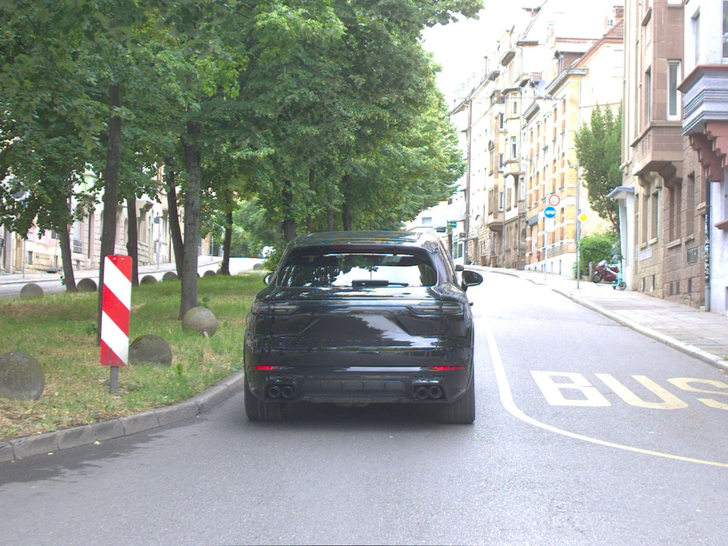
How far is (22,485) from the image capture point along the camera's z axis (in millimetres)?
10023

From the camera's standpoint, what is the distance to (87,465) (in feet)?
35.8

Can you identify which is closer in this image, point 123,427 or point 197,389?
point 123,427

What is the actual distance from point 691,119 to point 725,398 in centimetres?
2741

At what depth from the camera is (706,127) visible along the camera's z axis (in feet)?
116

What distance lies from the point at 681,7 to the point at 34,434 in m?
34.3

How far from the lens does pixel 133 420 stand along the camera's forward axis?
1272cm

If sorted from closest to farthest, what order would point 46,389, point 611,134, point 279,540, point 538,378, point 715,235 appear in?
point 279,540 < point 46,389 < point 538,378 < point 715,235 < point 611,134

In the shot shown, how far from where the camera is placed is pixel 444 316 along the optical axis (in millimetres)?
12302

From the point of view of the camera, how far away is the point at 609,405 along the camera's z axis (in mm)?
15449

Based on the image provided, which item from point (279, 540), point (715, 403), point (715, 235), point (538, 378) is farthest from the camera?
point (715, 235)

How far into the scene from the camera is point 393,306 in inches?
480

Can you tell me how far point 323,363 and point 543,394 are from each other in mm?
4626

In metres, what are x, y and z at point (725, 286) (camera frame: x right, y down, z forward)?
(8.67, 0.31, 37.54)

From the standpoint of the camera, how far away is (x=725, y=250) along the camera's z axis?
37616 millimetres

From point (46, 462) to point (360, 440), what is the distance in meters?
2.63

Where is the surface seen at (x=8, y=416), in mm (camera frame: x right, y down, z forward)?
(-2745, 1102, 11997)

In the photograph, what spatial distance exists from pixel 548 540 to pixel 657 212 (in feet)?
148

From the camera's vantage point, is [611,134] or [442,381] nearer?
[442,381]

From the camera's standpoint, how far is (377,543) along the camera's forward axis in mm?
8170

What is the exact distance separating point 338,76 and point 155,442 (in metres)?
12.8

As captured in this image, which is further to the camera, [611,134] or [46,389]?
[611,134]

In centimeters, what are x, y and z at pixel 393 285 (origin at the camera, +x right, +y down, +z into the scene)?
(23, 10, 1238)
